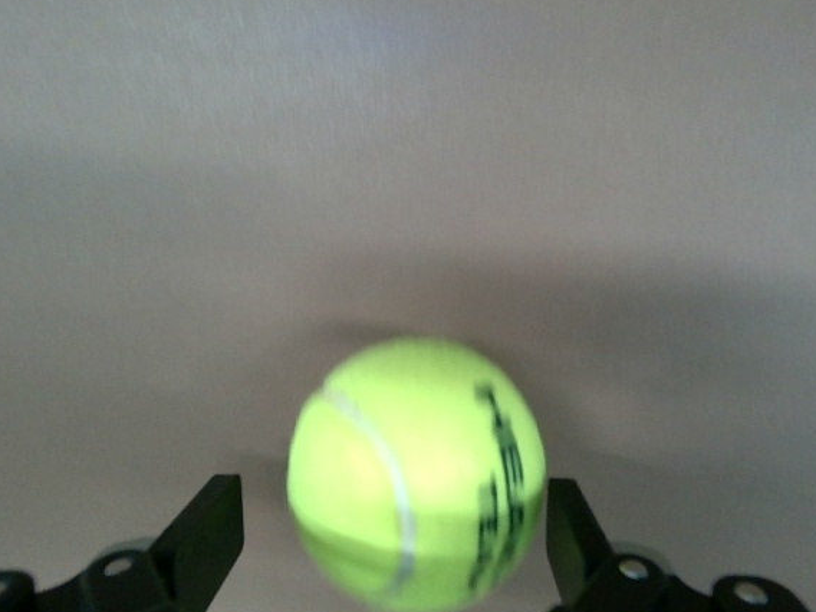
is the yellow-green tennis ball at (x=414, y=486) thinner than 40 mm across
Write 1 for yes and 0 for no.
0
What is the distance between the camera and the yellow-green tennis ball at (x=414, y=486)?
The yellow-green tennis ball at (x=414, y=486) appears at a camera distance of 4.8 in.
